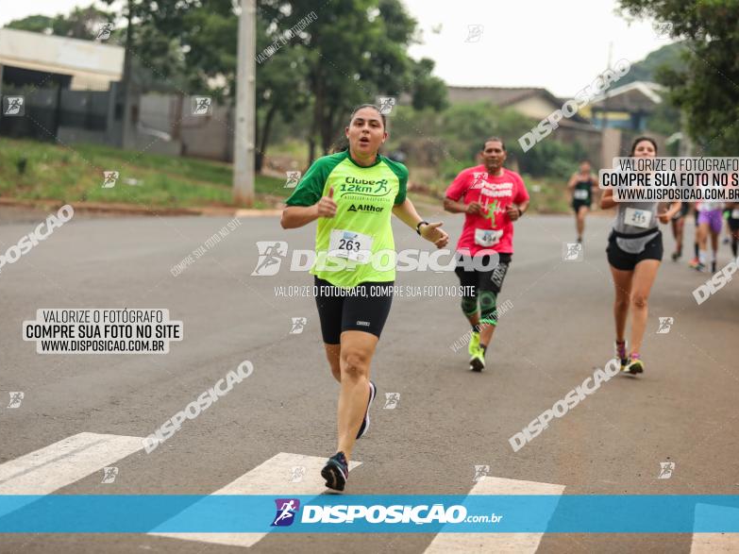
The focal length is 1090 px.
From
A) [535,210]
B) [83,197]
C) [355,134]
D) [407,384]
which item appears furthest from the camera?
[535,210]

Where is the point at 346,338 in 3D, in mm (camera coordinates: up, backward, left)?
(-350, -6253, 129)

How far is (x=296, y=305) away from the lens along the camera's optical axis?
43.8ft

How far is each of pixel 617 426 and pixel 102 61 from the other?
37.9 meters

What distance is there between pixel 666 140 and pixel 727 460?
2367 inches

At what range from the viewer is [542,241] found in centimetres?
2630

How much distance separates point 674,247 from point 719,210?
7.96m

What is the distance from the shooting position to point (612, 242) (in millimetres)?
10162

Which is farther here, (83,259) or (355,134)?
(83,259)

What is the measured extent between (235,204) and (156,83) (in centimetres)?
2010

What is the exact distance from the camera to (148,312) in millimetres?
11693

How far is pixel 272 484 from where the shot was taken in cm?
602

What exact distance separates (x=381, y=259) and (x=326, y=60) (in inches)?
1383

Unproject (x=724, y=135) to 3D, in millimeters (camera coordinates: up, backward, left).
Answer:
(1900, -14617, -4763)

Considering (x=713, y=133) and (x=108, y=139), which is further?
(x=108, y=139)

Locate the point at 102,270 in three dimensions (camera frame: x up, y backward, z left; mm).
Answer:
(90, -15002, 3647)

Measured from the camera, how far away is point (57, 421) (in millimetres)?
7223

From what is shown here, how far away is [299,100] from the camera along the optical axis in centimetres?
4145

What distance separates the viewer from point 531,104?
73.7 metres

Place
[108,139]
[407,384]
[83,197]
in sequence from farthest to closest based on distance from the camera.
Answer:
[108,139] → [83,197] → [407,384]

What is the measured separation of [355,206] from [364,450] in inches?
63.8

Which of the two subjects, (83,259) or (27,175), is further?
(27,175)

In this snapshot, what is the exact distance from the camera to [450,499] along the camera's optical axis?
19.3 feet
